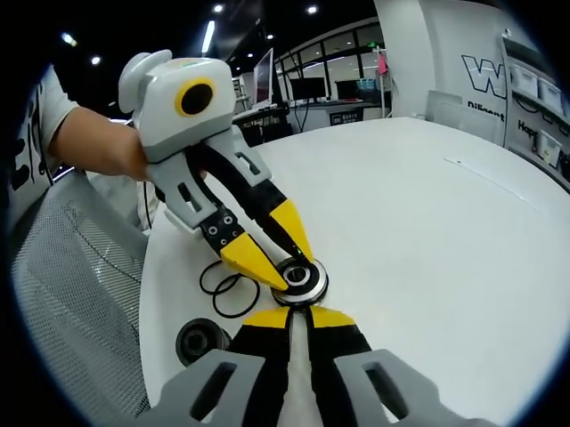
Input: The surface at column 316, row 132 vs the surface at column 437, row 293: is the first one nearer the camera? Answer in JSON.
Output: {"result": false}
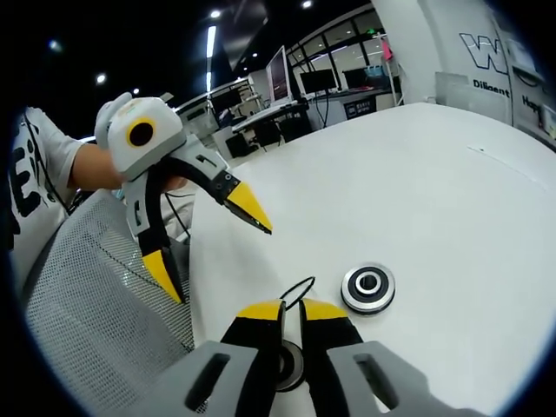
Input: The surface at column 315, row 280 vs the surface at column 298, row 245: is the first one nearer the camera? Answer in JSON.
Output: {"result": true}
